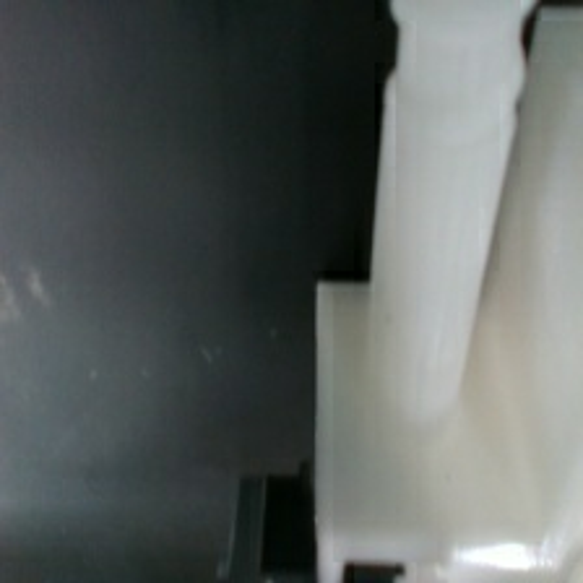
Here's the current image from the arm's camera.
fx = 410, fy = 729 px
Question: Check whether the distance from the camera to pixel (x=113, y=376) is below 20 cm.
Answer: yep

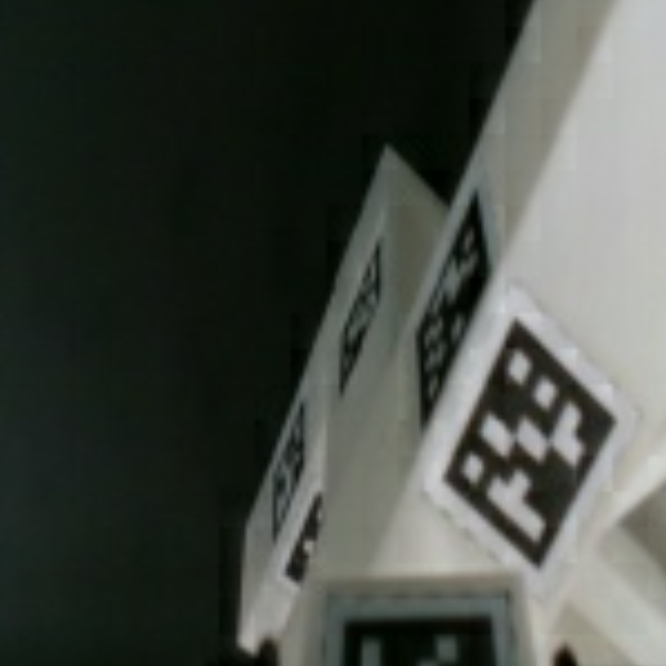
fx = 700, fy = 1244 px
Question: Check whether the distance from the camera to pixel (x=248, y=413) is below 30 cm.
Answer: yep

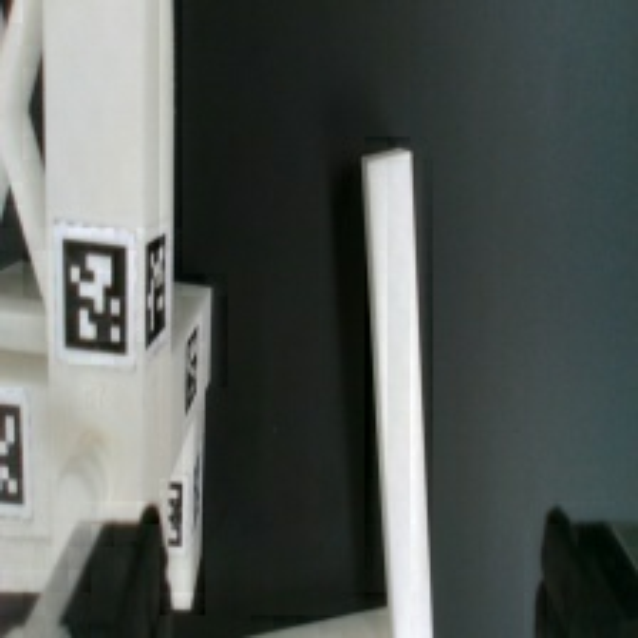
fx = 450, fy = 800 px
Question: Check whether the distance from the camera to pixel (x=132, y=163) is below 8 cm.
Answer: nope

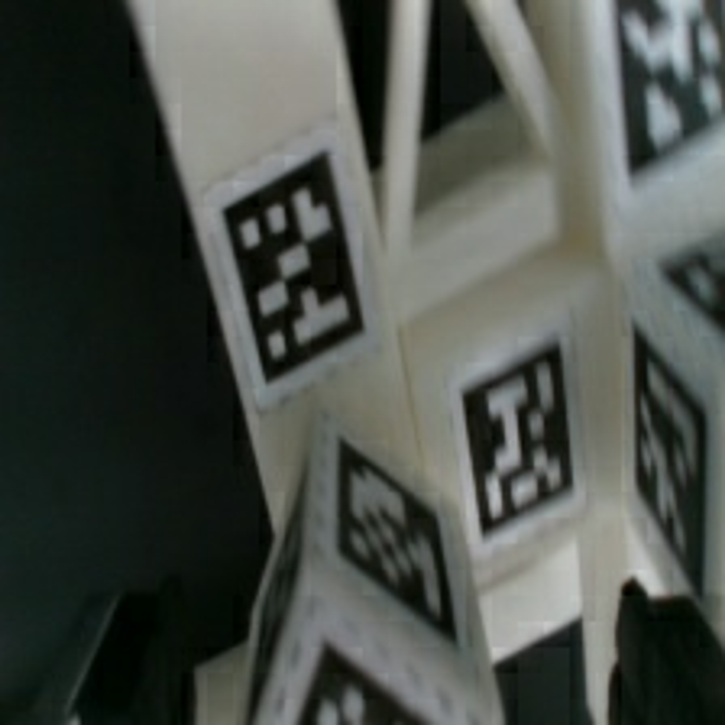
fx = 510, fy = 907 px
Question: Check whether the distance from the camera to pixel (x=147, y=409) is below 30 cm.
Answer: yep

